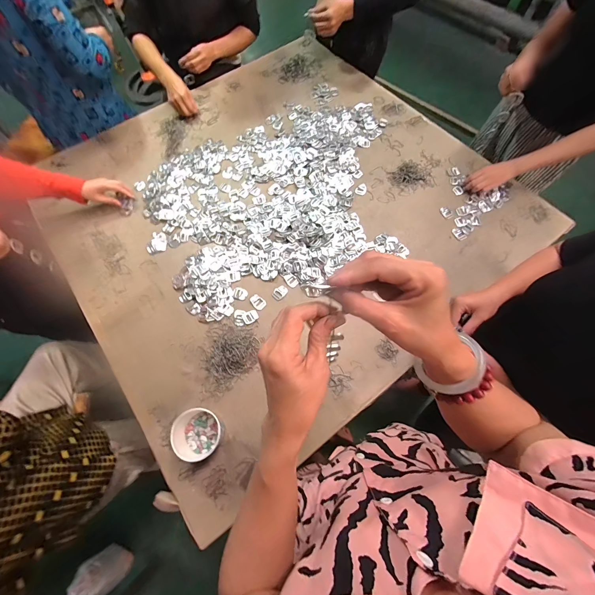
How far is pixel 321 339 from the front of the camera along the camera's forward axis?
25.2 cm

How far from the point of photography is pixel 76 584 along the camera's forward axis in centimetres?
96.9

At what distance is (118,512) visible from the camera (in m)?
1.179

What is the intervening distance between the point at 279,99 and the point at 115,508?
1766mm

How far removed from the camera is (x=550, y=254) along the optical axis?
0.574 metres

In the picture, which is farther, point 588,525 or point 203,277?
point 203,277

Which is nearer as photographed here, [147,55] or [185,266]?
[185,266]

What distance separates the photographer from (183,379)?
0.658 meters

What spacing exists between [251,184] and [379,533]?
861 mm

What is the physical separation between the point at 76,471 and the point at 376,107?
4.406ft

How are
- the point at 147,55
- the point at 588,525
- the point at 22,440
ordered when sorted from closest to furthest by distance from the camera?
the point at 588,525
the point at 22,440
the point at 147,55

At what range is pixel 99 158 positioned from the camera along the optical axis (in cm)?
92.7

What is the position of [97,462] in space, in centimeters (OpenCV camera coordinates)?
(-44.3, 36.5, 61.8)

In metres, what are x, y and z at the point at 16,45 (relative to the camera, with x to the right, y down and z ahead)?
(-0.720, -0.645, 0.712)

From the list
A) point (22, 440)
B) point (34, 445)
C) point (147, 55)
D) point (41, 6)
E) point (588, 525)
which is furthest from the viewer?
point (147, 55)

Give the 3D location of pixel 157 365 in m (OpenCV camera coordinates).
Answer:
(-0.333, 0.162, 0.663)

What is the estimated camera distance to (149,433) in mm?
617

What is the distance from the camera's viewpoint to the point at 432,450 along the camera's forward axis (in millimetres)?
471

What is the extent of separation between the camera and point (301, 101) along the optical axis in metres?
1.000

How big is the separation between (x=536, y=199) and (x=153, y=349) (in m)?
1.126

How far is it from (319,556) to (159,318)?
0.619 m

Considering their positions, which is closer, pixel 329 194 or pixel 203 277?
pixel 203 277

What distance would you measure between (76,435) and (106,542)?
2.799 feet
